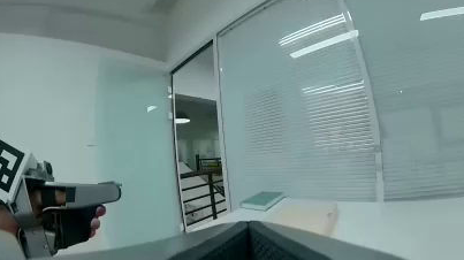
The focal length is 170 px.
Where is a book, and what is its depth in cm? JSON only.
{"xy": [263, 201], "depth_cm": 94.7}
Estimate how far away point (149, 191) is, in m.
1.760
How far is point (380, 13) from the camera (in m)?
0.725
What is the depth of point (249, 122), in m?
1.302
